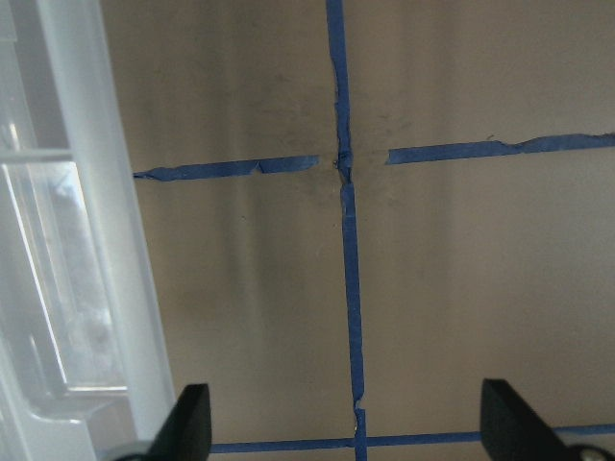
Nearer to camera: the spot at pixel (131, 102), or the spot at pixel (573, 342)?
It looks like the spot at pixel (131, 102) is nearer.
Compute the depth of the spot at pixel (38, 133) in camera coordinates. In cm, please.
The spot at pixel (38, 133) sits about 30.1 cm away.
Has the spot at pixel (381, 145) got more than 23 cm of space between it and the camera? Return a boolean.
True
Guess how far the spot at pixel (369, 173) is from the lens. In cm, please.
Looks like 30.5 cm.
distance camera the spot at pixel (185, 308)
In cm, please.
About 34.2 cm from the camera.
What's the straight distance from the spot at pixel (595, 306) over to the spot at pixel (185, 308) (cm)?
They're about 30.8 cm apart.
